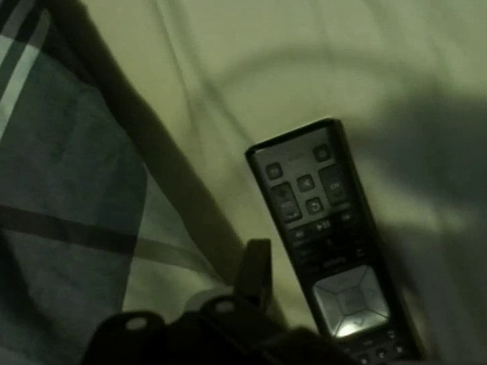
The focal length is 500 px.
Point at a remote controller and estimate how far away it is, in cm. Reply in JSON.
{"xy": [332, 241], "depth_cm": 25.5}
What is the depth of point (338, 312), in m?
0.259
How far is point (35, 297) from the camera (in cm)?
18.9
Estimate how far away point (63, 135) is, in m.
0.214
